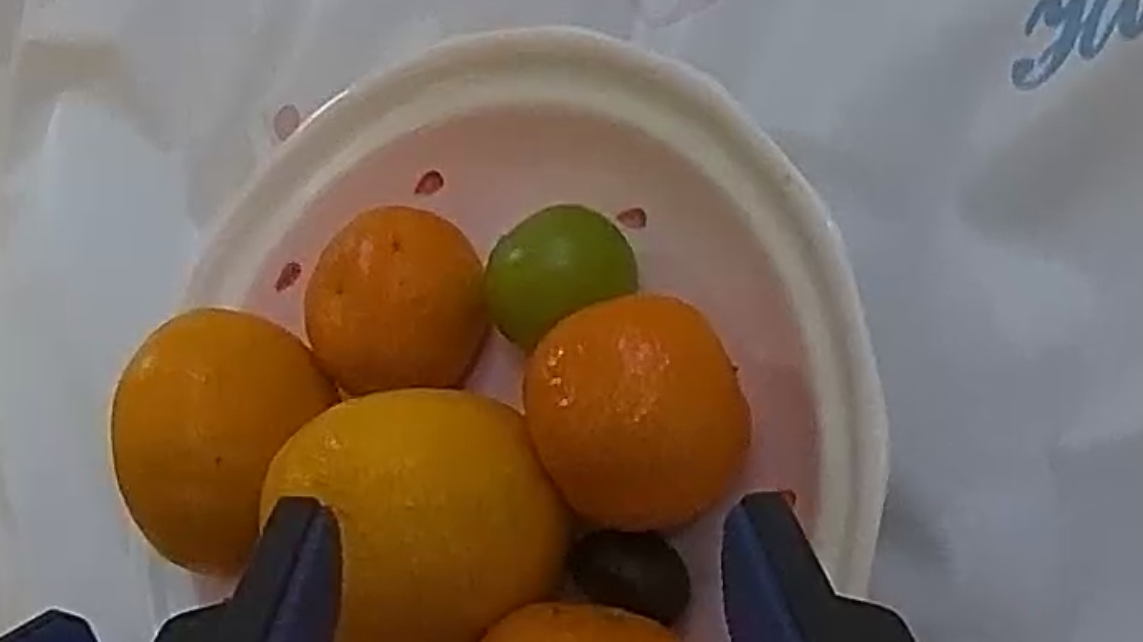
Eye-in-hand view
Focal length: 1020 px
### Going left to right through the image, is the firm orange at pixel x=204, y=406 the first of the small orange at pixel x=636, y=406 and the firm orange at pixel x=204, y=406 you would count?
Yes.

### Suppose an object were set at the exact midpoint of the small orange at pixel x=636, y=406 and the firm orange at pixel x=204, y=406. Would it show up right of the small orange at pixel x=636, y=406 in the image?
No.

